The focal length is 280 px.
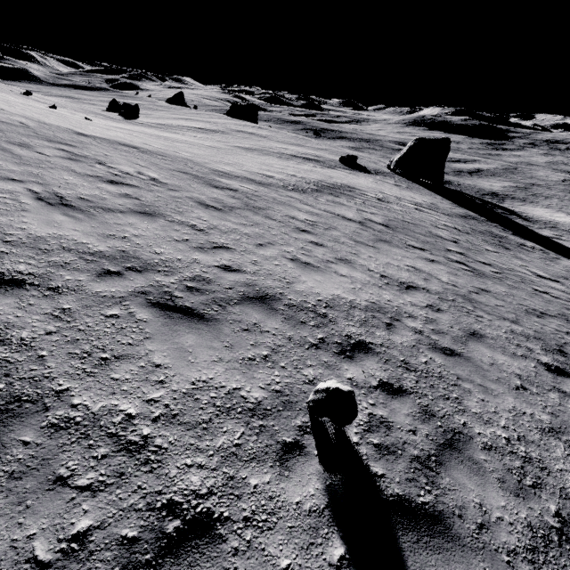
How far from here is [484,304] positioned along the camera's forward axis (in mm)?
9680

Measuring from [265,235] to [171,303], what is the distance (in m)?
4.72

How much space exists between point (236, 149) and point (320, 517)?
3274 centimetres

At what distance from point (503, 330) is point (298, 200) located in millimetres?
9977

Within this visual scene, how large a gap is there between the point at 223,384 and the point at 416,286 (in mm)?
7423

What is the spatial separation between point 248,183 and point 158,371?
12469 mm

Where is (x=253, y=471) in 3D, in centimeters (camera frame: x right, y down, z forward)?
(-36, 211, 323)

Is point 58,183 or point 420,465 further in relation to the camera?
point 58,183

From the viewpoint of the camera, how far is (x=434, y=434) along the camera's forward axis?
4555 millimetres

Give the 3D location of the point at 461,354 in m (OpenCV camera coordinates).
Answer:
(4.15, 1.62, 6.69)

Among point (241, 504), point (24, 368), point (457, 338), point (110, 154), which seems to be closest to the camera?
point (241, 504)

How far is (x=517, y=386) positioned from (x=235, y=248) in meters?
7.35

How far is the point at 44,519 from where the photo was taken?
92.6 inches

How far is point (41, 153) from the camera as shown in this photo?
28.6ft

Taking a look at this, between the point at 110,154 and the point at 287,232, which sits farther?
the point at 110,154

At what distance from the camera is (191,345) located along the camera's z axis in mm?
4387

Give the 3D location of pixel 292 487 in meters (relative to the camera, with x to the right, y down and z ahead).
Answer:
(0.09, 2.30, 3.23)

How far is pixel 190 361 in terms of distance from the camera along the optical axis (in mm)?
4129

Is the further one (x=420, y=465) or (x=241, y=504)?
(x=420, y=465)

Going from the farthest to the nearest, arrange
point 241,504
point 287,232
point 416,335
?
point 287,232
point 416,335
point 241,504

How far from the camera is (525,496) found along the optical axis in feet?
13.6

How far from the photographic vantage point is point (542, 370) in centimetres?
720

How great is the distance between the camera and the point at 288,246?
8.95 m
